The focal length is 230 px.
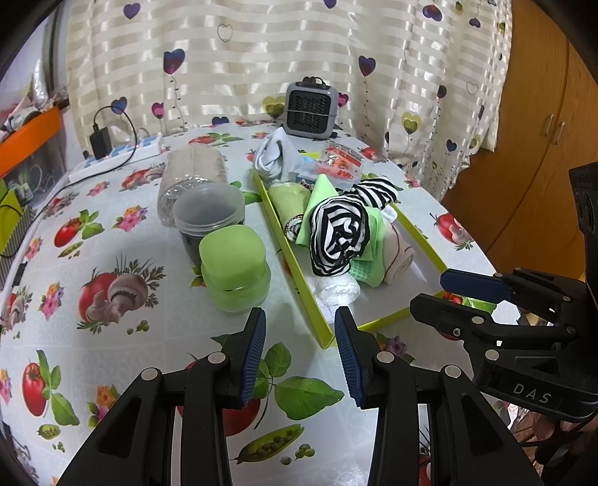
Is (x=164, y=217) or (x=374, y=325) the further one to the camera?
(x=164, y=217)

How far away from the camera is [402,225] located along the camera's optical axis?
263 mm

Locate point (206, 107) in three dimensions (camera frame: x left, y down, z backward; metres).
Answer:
(0.237, -0.376, -0.470)

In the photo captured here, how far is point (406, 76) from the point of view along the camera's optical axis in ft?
1.502

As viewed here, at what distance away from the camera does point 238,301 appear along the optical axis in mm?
173

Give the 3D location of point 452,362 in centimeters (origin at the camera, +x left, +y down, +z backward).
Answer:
(-15.3, 10.7, -17.2)

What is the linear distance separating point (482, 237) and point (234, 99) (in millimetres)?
1065

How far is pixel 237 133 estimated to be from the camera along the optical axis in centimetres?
48.9

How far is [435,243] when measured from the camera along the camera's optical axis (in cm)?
28.6

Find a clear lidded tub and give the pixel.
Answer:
(209, 213)

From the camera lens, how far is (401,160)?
0.730 metres

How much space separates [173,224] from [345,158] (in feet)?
0.712

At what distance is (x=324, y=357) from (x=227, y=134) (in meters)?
0.516

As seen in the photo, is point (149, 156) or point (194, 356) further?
point (149, 156)

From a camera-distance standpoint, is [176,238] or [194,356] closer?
[194,356]

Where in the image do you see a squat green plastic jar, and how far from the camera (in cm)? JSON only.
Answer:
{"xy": [234, 271], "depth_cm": 15.2}

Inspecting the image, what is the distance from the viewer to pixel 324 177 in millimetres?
219

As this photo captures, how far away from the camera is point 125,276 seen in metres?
0.199

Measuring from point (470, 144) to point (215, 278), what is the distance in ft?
3.255
